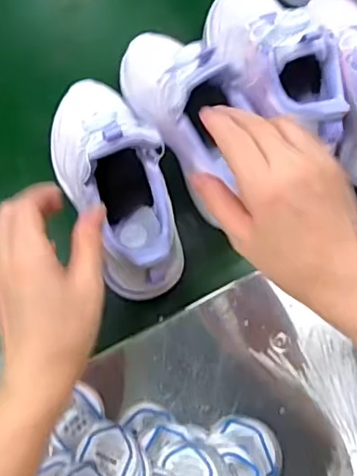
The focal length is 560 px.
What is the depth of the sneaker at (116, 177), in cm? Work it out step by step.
Opposite edges: (72, 84), (171, 288)
Physical size parallel to the image plane ~ 18.3 cm
Size in pixels = sqrt((171 - 72)**2 + (288 - 84)**2) = 227 px
Distance = focal length * physical size / size in pixels = 560 * 18.3 / 227 = 45.1 cm
